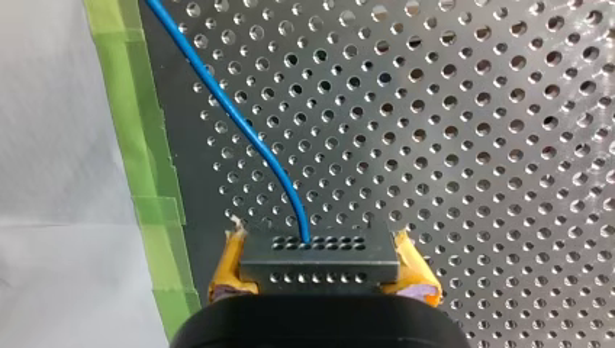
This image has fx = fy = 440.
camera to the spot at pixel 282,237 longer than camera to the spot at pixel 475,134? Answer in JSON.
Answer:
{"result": false}
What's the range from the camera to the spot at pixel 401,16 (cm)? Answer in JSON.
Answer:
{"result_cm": 27.0}
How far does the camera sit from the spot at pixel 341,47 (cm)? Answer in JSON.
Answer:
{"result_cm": 28.3}
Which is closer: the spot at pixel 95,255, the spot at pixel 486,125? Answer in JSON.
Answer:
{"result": "spot at pixel 486,125"}
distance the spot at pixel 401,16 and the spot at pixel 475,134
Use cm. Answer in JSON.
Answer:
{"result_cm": 9.0}
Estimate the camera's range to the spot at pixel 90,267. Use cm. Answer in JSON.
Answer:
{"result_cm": 40.5}
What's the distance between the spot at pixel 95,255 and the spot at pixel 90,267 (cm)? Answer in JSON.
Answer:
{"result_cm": 1.6}
